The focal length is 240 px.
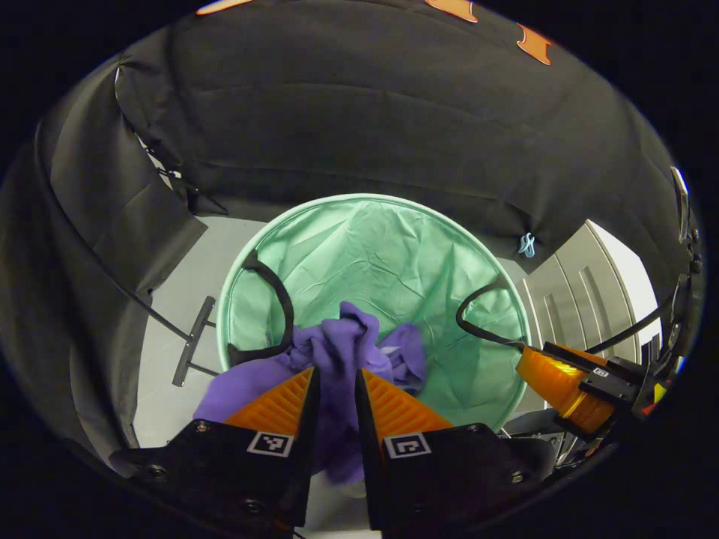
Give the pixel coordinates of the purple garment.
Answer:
(335, 352)

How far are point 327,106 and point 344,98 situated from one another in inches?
1.91

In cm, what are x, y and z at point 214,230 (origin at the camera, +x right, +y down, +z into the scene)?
(-55.3, -17.2, 78.9)

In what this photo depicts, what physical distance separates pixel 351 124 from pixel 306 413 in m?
0.66

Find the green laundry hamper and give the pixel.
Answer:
[388, 254]

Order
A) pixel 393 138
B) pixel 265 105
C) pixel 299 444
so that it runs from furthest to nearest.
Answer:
pixel 393 138 → pixel 265 105 → pixel 299 444

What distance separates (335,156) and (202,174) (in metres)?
0.45

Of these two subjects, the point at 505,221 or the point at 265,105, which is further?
the point at 505,221

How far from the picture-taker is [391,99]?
0.44 m

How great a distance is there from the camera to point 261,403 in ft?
0.30

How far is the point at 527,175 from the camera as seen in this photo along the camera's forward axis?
536 mm

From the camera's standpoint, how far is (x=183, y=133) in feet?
1.47

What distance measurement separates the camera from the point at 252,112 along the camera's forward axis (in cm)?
44.0

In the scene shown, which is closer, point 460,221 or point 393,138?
point 393,138

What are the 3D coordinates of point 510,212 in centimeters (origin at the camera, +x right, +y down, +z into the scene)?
(53.5, -22.4, 70.2)

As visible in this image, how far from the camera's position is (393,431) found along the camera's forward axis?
3.20 inches

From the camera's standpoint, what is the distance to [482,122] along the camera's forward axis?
487mm

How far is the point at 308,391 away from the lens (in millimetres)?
112

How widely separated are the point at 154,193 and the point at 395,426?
0.89 m
